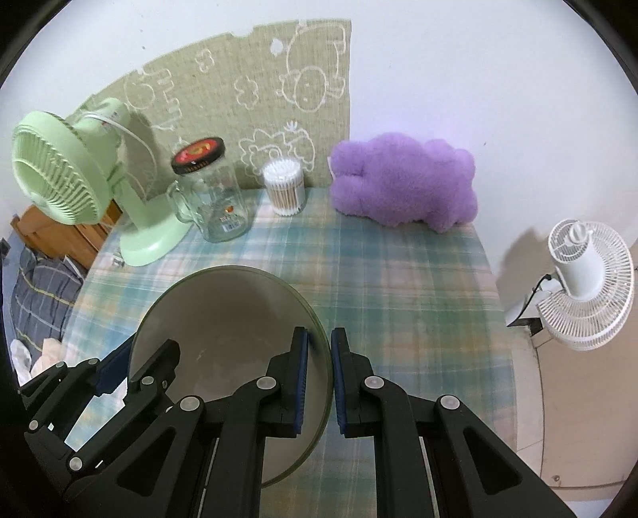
Input: Pixel (x=369, y=241) — depth? Tell me briefly.
Output: Estimated at 0.331 m.
Input: Distance of the bowl located at (x=223, y=319) from the lens? Tell me briefly.
Output: Depth: 0.160 m.
Input: How far is pixel (x=217, y=342) from me, looking through this camera? Tell me briefly.
Output: Somewhere near 0.164 m.
